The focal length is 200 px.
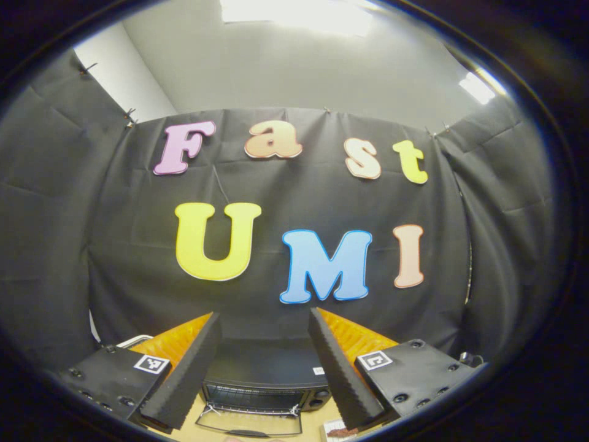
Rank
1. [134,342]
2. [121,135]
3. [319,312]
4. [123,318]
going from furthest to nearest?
[121,135] → [123,318] → [134,342] → [319,312]

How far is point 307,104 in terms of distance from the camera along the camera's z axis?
2023 millimetres

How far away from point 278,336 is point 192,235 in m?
0.564

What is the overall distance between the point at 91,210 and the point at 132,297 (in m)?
0.549

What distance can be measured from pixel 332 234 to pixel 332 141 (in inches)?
19.71

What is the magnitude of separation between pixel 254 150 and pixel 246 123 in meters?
0.199

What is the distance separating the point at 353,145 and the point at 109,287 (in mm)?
1409

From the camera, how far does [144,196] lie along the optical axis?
687mm

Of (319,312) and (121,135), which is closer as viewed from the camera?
(319,312)

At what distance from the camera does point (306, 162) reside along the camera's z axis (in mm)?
815

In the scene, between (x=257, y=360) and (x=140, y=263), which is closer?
(x=257, y=360)

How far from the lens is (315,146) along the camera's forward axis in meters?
0.841

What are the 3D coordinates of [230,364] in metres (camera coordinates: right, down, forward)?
(-0.157, 0.466, 0.391)

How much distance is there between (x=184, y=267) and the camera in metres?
0.641

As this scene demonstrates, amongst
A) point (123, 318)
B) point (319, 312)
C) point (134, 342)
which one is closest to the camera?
point (319, 312)

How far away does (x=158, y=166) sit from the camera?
2.403ft

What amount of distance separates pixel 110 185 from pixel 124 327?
840mm

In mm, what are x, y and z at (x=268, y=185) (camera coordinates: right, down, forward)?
(-102, -161, 768)

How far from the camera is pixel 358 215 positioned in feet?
2.571

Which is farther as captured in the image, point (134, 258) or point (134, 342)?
point (134, 258)

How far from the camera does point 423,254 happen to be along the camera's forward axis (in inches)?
30.06

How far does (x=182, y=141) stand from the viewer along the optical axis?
0.774 meters

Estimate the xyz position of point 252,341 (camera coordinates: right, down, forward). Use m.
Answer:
(-0.142, 0.535, 0.623)
